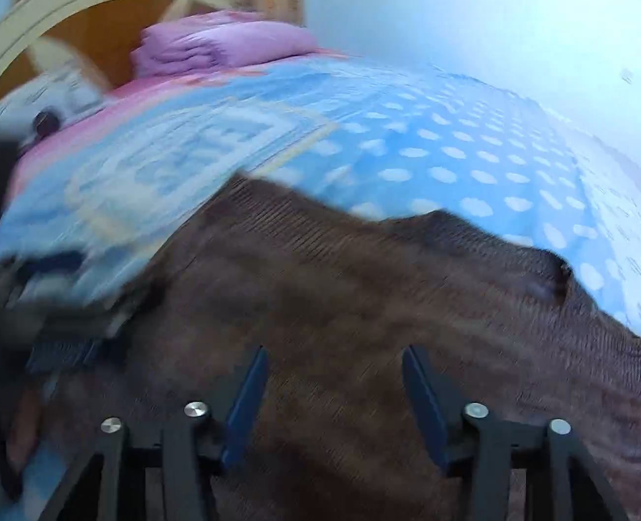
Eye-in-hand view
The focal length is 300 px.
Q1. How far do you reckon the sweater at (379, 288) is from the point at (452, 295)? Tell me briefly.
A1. The distance is about 4.5 centimetres.

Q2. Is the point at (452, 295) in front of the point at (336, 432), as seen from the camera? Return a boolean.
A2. False

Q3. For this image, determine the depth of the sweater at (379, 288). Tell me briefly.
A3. Looks like 17.6 centimetres.

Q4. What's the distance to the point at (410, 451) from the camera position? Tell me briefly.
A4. Roughly 10.8 centimetres.

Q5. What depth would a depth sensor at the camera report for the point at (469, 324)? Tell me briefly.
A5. Around 15.1 centimetres.

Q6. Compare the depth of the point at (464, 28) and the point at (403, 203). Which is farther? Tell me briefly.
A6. The point at (464, 28) lies farther out.

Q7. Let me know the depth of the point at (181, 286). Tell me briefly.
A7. 16.4 centimetres from the camera.

